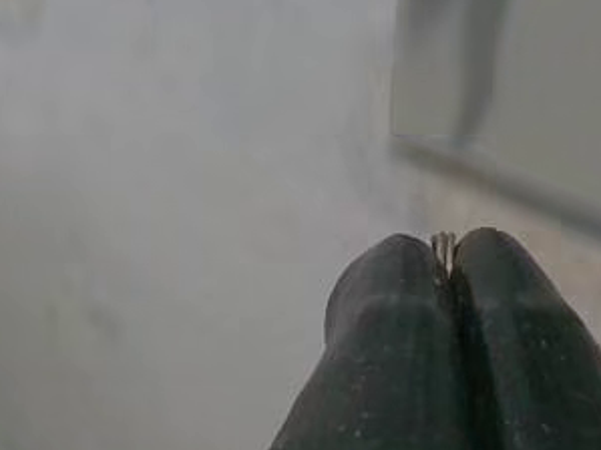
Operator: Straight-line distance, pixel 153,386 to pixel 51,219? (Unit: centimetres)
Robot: Approximately 11 centimetres.
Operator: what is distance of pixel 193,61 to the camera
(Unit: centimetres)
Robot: Approximately 30 centimetres.
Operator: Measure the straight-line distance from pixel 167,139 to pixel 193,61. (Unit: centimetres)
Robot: Approximately 4 centimetres.
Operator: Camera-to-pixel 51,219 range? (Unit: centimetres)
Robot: Approximately 46 centimetres.
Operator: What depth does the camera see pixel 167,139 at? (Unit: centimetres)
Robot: Approximately 33 centimetres.
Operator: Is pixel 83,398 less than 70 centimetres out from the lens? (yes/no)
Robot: Yes.
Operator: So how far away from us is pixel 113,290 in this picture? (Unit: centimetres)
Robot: Approximately 43 centimetres.
